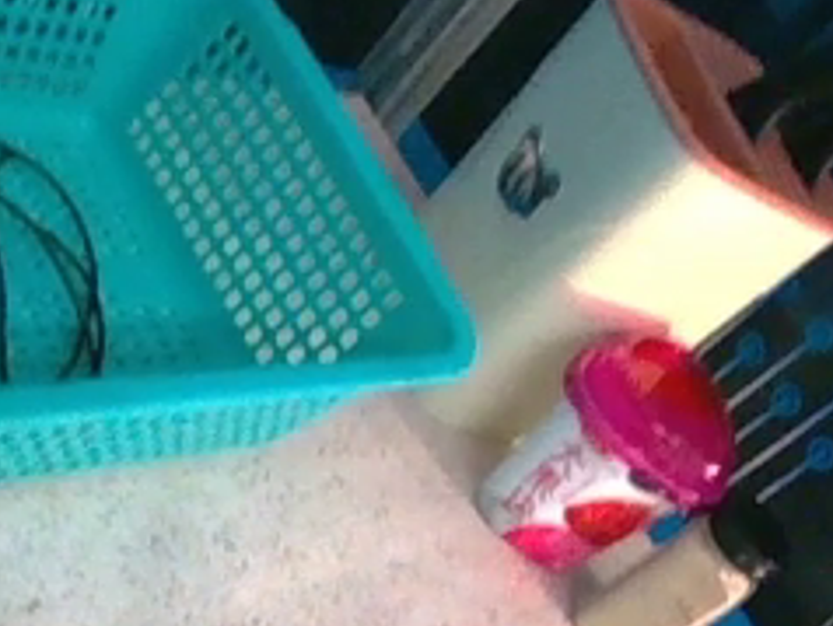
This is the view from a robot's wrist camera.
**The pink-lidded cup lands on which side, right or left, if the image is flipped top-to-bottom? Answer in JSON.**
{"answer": "right"}

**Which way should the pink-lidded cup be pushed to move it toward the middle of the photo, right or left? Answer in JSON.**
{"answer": "left"}

